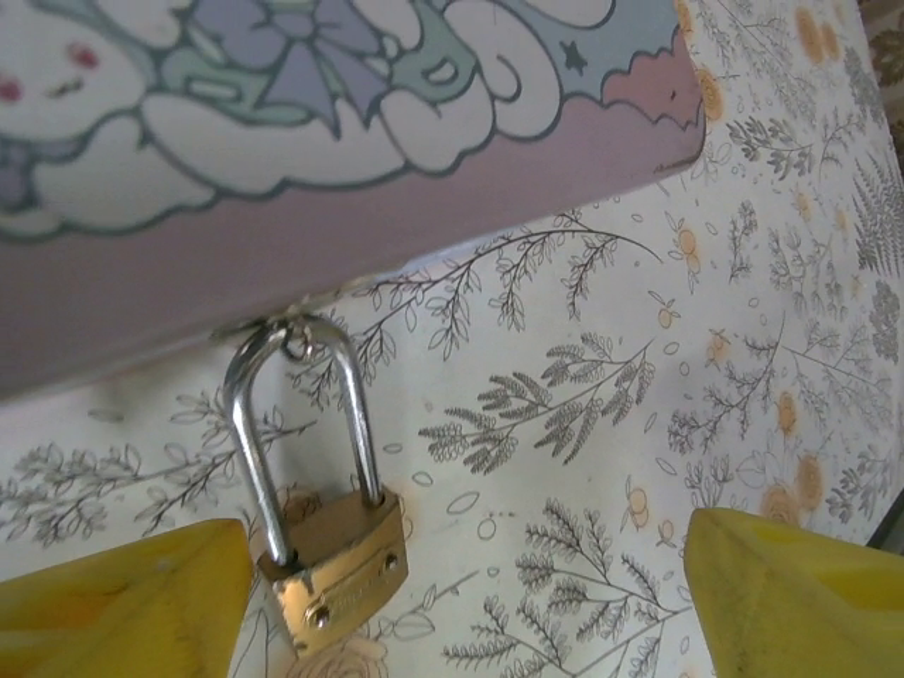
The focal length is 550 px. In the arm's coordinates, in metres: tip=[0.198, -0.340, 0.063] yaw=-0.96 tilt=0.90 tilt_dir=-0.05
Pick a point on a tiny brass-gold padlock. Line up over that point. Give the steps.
Tiny brass-gold padlock: at (334, 565)
Going straight down, the gripper lands at: (389, 527)
Offset right in the image ≈ -0.013 m
Offset up in the image ≈ -0.006 m
Image right, in the arm's axes = (cos(yaw), sin(yaw)) = (cos(-0.96), sin(-0.96)) = (0.574, -0.819)
Image up, in the arm's axes = (-sin(yaw), cos(yaw)) = (0.819, 0.574)
Move = offset right × image right + offset up × image up = -0.013 × (0.574, -0.819) + (-0.006) × (0.819, 0.574) = (-0.012, 0.007) m
Goal = tip + move = (0.198, -0.340) + (-0.012, 0.007) = (0.186, -0.333) m
Distance to move = √((-0.012)² + 0.007²) = 0.014 m
Lined up before the move (within 0.02 m)? 0.014 < 0.02, so yes
